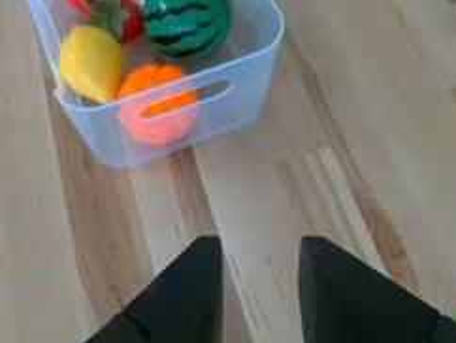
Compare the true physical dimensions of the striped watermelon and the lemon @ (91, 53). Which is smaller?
lemon
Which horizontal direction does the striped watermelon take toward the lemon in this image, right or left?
left
